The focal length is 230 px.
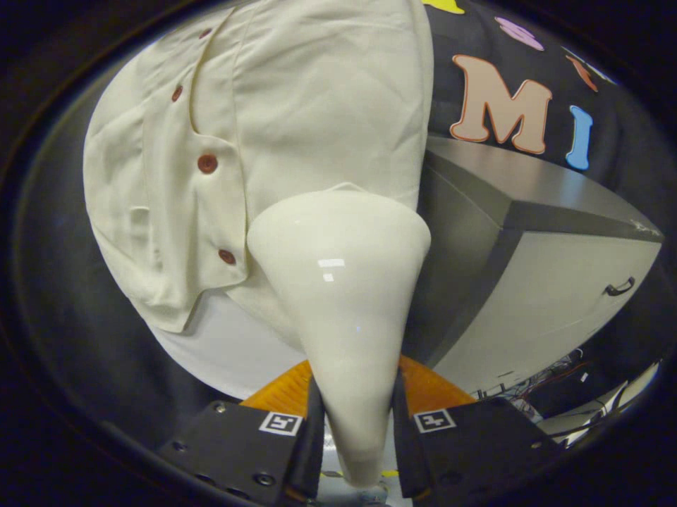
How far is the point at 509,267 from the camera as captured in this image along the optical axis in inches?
3.23

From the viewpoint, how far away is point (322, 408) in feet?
0.258

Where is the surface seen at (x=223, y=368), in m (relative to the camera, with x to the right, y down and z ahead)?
(-0.157, 0.169, 0.232)

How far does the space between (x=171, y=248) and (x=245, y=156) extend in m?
0.106

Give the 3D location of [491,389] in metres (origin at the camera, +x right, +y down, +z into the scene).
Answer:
(0.368, 0.388, 0.362)

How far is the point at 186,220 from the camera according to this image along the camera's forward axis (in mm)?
131

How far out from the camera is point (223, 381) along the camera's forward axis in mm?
245

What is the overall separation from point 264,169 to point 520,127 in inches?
24.08

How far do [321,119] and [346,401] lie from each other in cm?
15.7

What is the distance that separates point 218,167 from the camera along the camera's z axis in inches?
4.40

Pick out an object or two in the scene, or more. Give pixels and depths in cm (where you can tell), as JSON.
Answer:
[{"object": "cream garment steamer", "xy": [343, 282]}, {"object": "cream shirt", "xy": [300, 105], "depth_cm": 9.2}, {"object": "grey cabinet", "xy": [561, 282]}]

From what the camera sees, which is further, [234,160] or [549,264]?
[234,160]

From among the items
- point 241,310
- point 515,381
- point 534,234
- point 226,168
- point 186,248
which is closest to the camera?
point 534,234

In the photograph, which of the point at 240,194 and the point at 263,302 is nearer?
the point at 240,194

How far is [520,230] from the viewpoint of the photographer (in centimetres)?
7.0

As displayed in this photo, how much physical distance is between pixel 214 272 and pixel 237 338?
0.313 feet

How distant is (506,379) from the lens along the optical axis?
0.311 m

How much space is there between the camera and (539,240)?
0.233 feet
